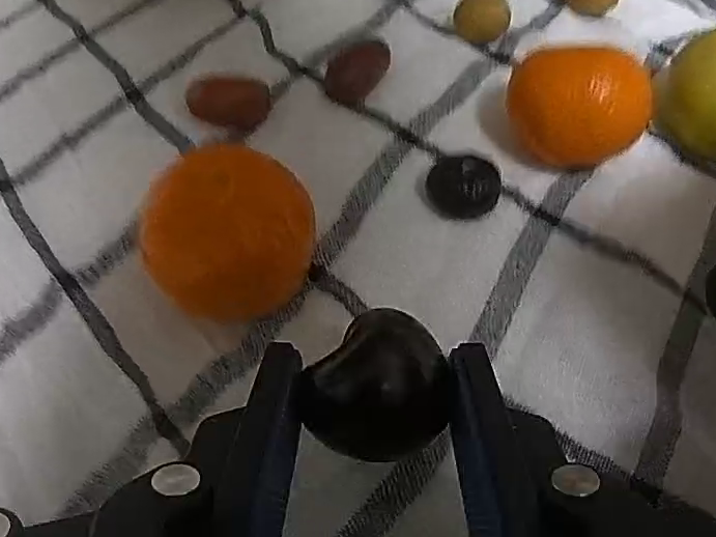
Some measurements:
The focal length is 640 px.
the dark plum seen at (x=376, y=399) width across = 2.8 cm
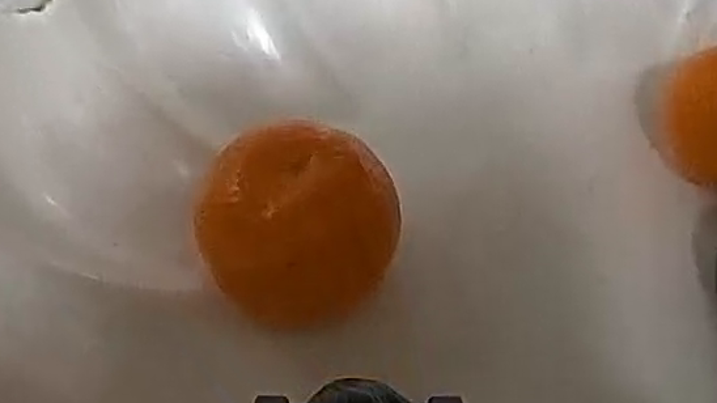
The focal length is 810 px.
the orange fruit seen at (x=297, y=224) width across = 4.4 cm
